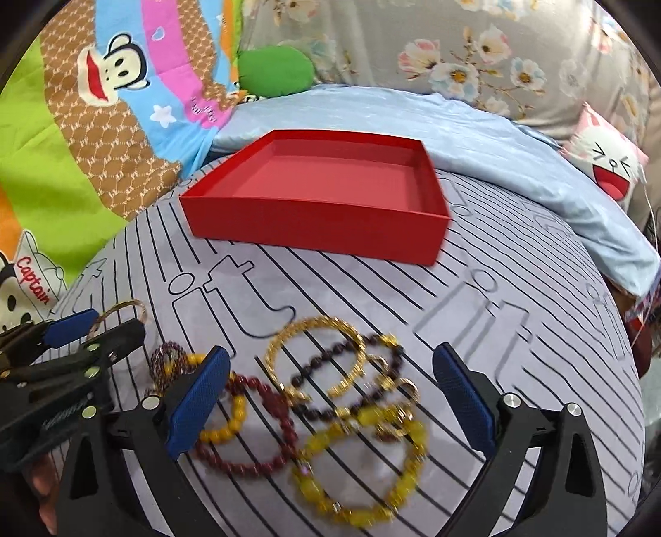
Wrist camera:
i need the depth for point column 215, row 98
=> 493 millimetres
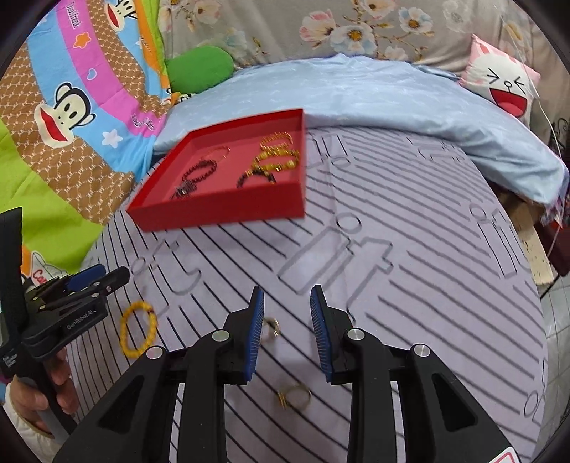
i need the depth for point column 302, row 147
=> 242 millimetres
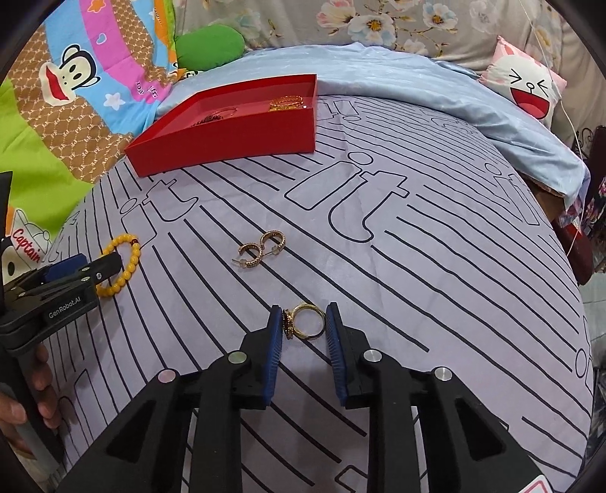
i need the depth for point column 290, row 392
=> 103 millimetres
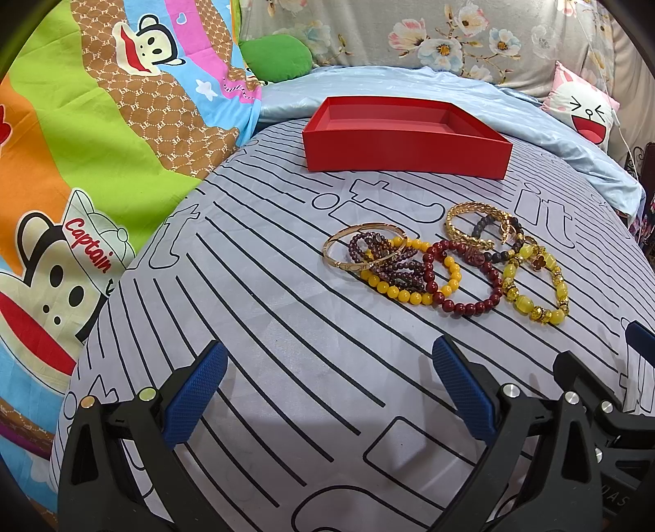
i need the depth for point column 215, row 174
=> 302 millimetres
